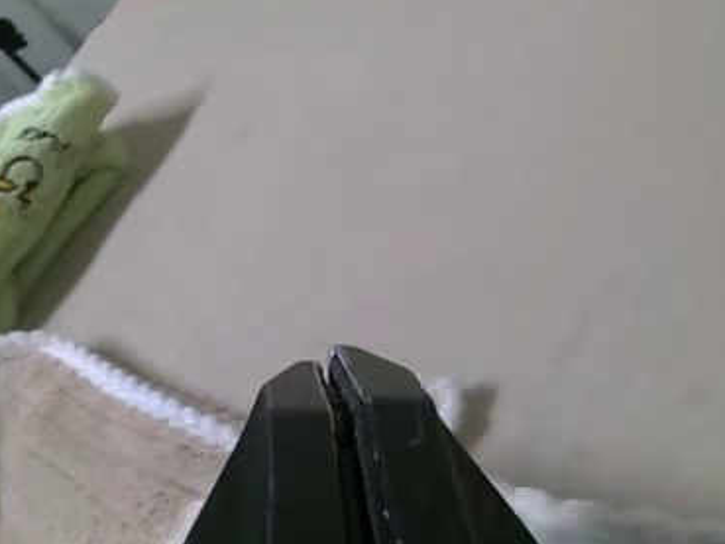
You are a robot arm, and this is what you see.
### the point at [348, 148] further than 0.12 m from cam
yes

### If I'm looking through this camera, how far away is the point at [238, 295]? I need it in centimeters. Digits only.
25.6

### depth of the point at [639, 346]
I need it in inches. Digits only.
6.1

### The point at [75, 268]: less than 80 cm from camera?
yes

